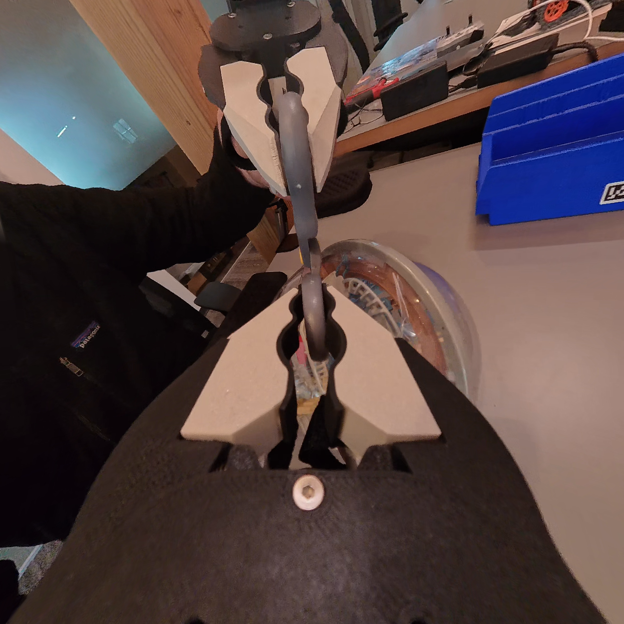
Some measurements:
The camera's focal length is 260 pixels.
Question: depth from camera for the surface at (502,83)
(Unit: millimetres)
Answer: 474

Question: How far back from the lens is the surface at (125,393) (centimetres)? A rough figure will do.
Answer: 38

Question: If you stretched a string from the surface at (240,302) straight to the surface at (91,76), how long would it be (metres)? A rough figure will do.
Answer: 2.42

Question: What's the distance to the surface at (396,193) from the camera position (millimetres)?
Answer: 579

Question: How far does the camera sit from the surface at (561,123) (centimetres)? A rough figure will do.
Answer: 42

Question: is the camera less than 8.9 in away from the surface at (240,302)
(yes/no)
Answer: No

